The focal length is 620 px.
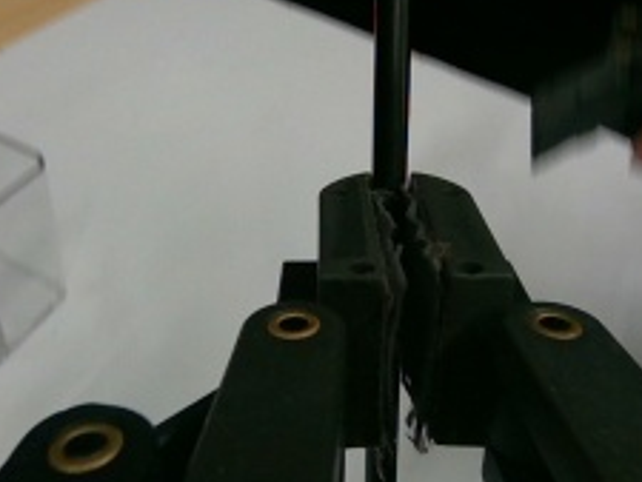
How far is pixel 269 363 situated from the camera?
0.219 feet

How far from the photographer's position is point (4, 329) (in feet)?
0.880

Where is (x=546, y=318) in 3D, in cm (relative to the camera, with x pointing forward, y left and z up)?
(7.4, -2.7, -0.9)

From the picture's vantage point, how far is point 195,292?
1.052ft

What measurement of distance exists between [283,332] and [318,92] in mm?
403

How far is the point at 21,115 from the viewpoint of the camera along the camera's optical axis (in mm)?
384

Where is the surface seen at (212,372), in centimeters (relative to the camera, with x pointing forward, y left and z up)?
(29.3, 5.0, -6.1)

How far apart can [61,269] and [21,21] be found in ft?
0.950

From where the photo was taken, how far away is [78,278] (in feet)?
1.031

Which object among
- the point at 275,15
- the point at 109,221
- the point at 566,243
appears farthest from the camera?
the point at 275,15

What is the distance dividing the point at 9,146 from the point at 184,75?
0.689ft

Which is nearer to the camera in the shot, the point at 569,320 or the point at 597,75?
the point at 569,320

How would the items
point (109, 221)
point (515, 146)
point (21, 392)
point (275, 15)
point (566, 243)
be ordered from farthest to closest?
point (275, 15)
point (515, 146)
point (566, 243)
point (109, 221)
point (21, 392)

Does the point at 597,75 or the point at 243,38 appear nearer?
the point at 597,75

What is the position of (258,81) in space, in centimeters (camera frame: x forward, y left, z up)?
(45.1, 4.6, 11.8)

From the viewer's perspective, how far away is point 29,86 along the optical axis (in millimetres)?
403

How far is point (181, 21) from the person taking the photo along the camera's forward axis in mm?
487

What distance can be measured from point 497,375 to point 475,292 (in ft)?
0.040

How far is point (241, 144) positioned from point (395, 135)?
12.27 inches

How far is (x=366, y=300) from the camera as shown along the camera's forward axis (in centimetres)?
7.8

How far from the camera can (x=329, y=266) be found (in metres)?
0.080

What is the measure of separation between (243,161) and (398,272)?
31.8 centimetres

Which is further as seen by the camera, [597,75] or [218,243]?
[218,243]
